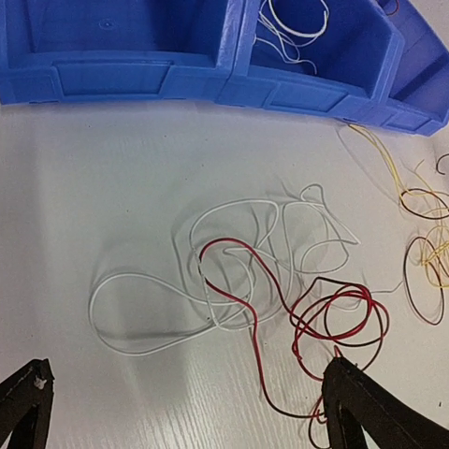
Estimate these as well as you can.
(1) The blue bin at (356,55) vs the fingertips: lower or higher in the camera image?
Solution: Higher.
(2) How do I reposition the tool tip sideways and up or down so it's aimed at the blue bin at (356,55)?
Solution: Right by 0.156 meters, up by 0.122 meters.
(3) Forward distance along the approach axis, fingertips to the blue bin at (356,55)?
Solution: 0.222 meters.
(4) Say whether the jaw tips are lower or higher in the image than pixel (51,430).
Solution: Higher.
